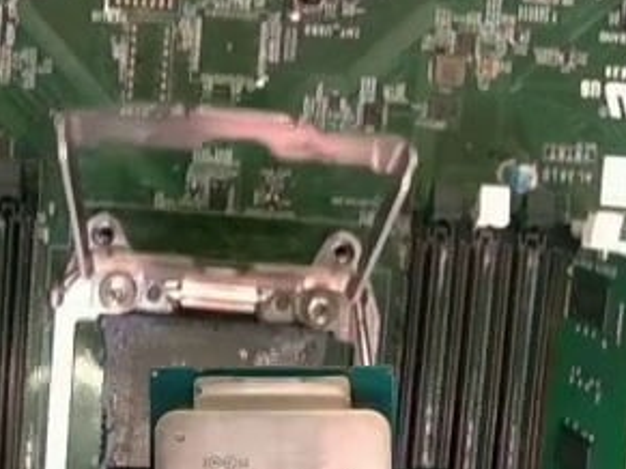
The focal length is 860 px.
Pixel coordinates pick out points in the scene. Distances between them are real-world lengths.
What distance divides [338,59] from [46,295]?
0.087 metres

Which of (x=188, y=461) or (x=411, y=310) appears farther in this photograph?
(x=411, y=310)

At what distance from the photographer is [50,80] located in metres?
0.191

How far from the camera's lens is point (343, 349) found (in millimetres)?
204

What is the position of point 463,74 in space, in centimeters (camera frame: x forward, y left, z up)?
(20.0, -3.5, 3.7)

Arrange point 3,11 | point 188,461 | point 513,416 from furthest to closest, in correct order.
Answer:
point 513,416
point 3,11
point 188,461

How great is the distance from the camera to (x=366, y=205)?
20.2cm

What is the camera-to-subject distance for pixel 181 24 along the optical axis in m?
0.193

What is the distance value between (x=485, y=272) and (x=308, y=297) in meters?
0.041

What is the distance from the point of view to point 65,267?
0.196 m

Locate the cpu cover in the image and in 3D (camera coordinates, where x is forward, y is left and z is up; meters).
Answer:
(233, 162), at (0.198, 0.019, 0.017)

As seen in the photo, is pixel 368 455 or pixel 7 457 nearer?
pixel 368 455

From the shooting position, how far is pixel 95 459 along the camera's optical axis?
0.201 metres

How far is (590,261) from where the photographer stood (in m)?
0.192

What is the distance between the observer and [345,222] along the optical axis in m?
0.202

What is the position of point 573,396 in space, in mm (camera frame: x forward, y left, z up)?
(196, -56, -35)

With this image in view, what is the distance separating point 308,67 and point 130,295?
0.217ft

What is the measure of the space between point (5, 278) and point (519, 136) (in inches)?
4.89
